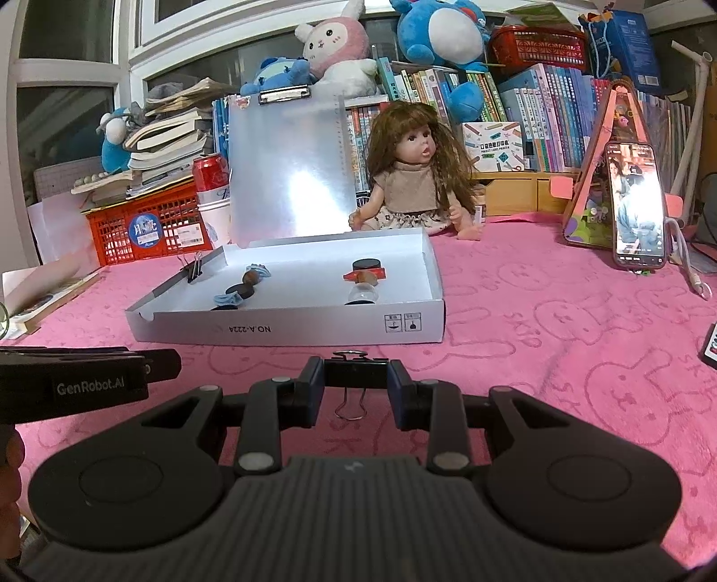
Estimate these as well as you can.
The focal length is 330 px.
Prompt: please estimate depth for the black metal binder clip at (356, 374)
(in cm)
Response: 13.8

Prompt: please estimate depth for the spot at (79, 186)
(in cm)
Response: 55.5

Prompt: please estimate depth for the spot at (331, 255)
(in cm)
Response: 46.2

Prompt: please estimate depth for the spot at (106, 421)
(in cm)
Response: 18.3

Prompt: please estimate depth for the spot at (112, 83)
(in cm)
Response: 65.3

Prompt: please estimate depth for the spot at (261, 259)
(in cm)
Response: 48.1

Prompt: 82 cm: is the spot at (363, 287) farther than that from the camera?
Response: Nope.

